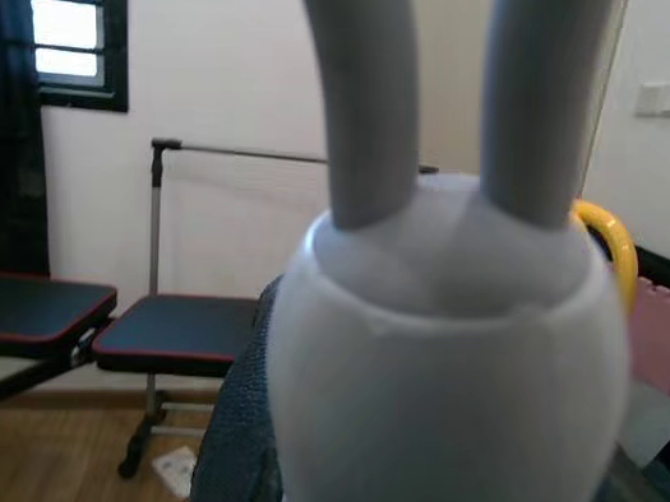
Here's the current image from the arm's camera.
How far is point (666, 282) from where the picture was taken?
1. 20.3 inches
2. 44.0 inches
2. 44.0 inches
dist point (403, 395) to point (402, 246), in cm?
1.7 centimetres
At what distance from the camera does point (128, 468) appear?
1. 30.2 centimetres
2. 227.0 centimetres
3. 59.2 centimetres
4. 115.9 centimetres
4. 115.9 centimetres
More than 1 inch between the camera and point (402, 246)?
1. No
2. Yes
2. Yes
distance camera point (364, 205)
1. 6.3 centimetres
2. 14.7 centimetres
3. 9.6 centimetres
1. 6.3 centimetres
